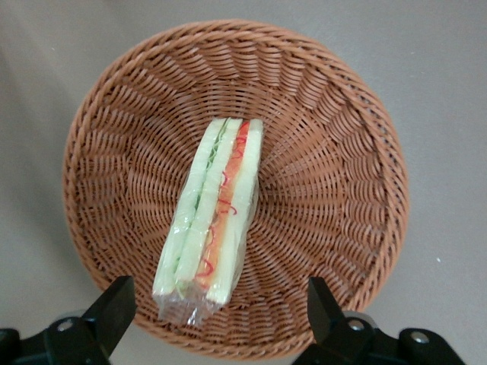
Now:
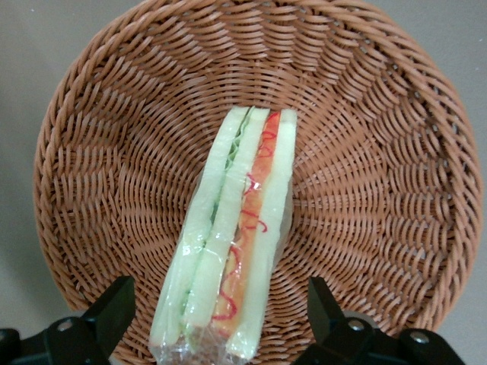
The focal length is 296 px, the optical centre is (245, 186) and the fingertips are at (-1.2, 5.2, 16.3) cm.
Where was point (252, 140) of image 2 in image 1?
[227, 145]
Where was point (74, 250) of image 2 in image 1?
[95, 238]
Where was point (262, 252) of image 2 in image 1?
[232, 228]
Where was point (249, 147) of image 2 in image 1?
[224, 151]
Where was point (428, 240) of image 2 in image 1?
[372, 218]
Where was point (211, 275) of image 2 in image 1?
[194, 246]
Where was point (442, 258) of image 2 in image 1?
[381, 232]
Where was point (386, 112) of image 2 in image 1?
[335, 117]
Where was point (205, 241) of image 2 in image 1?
[191, 222]
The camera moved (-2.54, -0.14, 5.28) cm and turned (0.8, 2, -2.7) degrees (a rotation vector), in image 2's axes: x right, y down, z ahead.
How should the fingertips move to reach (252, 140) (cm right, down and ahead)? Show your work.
In image 1: (227, 145)
Lens distortion: small
Corrected for the turn = (227, 145) rotated by (-0.8, -2, 2.7) degrees = (219, 148)
Disparity in x = 219 - 252 = -33 px
Pixels from centre = 219 - 245 = -26 px
Depth = (focal length × move right - pixels from centre × move ahead) / disparity = (296 × (-2.54) - (-26) × 5.28) / (-33) = (-751.84 - (-137.28)) / (-33) = -614.56 / (-33) = 18.6 cm
Right of the camera = (x - centre x) × depth / focal length = (252 - 245) × 18.6 / 296 = 0.4 cm
Down from the camera = (y - centre y) × depth / focal length = (140 - 186) × 18.6 / 296 = -2.9 cm
Offset = (right, down, depth) - fingertips = (0.4, -2.9, 18.6) - (-1.2, 5.2, 16.3) = (1.6, -8.1, 2.3) cm
Would the fingertips close on that exact spot? no
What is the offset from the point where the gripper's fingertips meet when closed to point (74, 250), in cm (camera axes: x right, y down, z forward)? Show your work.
In image 1: (95, 238)
Lens distortion: small
Corrected for the turn = (95, 238) rotated by (-0.8, -2, 2.7) degrees = (79, 236)
Disparity in y = 236 - 250 = -14 px
Pixels from centre = 236 - 186 = 50 px
Depth = (focal length × move down - pixels from centre × move ahead) / disparity = (296 × (-0.14) - 50 × 5.28) / (-14) = (-41.44 - 264) / (-14) = -305.44 / (-14) = 21.8 cm
Right of the camera = (x - centre x) × depth / focal length = (74 - 245) × 21.8 / 296 = -12.6 cm
Down from the camera = (y - centre y) × depth / focal length = (250 - 186) × 21.8 / 296 = 4.7 cm
Offset = (right, down, depth) - fingertips = (-12.6, 4.7, 21.8) - (-1.2, 5.2, 16.3) = (-11.4, -0.5, 5.5) cm
Would the fingertips close on that exact spot? no
